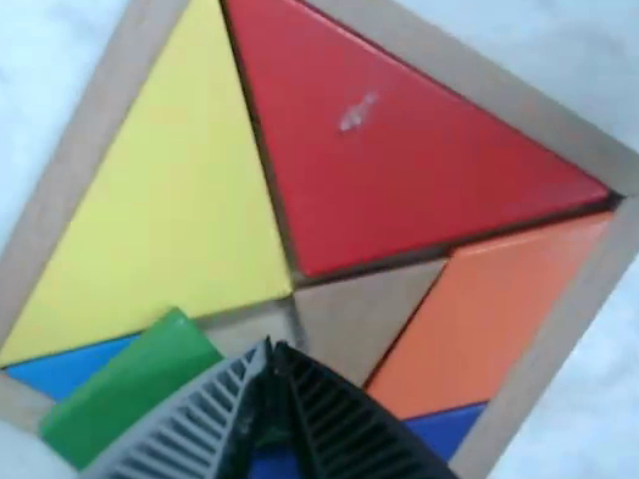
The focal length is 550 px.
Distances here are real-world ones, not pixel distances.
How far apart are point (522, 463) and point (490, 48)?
3.91 inches

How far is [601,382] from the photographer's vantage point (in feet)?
0.440

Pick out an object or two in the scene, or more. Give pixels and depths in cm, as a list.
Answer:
- tray [500,84]: 12.0 cm

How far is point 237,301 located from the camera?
0.408ft

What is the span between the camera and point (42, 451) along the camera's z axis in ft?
0.442

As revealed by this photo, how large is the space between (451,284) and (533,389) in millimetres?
33

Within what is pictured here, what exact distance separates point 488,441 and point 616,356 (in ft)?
0.121

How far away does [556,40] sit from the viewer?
127 mm

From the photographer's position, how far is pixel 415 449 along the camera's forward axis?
92mm

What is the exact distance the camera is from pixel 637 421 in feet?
0.443

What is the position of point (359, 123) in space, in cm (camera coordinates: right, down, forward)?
(0.9, -2.5, 12.0)

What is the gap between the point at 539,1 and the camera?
0.414ft

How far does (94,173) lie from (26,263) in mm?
26

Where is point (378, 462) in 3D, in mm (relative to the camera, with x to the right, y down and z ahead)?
(10, 37, 90)

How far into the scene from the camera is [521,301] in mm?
126
